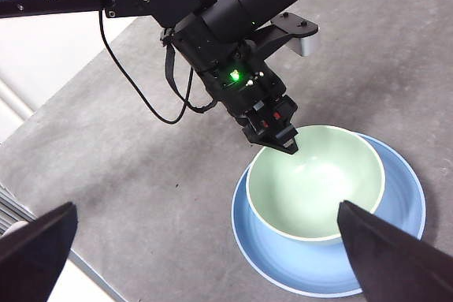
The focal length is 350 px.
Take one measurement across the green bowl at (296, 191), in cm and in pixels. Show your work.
Actual size ≈ 13.3 cm
Edge pixels: (266, 223), (365, 140)
Size in the image = √((365 - 266)² + (223 - 140)²) = 129 px
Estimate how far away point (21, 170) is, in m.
0.687
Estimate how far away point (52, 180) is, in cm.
63.0
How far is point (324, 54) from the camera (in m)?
0.568
